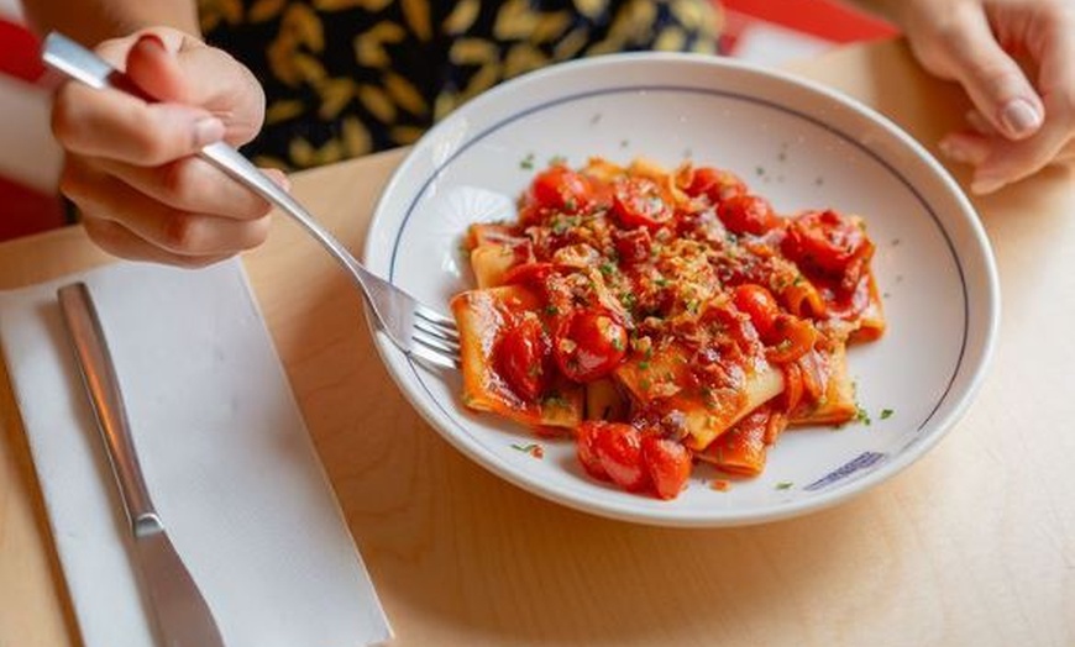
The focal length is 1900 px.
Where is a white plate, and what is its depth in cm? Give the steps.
Location: (775, 167)
Edge pixels: (394, 182), (992, 330)
Size in the image = √((992 − 394)² + (330 − 182)²) = 616 px
True size ≈ 25.8 cm
Distance from the camera = focal length × true size / size in the image = 1900 × 25.8 / 616 = 79.6 cm
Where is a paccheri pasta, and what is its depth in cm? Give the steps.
Location: (662, 317)
Edge pixels: (451, 306), (881, 325)
Size in the image = √((881 − 451)² + (325 − 306)²) = 430 px
True size ≈ 16.7 cm
Distance from the camera = focal length × true size / size in the image = 1900 × 16.7 / 430 = 73.8 cm
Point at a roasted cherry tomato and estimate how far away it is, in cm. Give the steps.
Location: (827, 243)
Edge pixels: (787, 231), (871, 254)
Size in the image = √((871 − 787)² + (254 − 231)²) = 87 px
True size ≈ 3.5 cm
Distance from the camera = focal length × true size / size in the image = 1900 × 3.5 / 87 = 76.4 cm
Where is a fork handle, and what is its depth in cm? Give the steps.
Location: (211, 153)
Edge pixels: (46, 37), (367, 272)
Size in the image = √((367 − 46)² + (272 − 37)²) = 398 px
True size ≈ 13.8 cm
Distance from the camera = focal length × true size / size in the image = 1900 × 13.8 / 398 = 65.9 cm
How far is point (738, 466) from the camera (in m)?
0.706
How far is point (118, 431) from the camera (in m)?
0.724
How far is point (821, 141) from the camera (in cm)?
82.6
